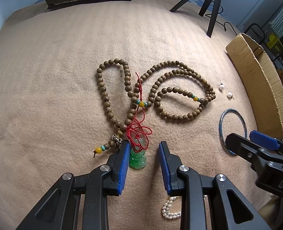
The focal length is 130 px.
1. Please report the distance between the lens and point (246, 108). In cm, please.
17.5 cm
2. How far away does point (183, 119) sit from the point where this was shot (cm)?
14.0 cm
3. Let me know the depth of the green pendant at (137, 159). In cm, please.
11.5 cm
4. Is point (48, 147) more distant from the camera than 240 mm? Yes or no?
No
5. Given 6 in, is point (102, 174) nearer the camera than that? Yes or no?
Yes
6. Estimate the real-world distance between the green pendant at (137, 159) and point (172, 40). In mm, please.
195 mm
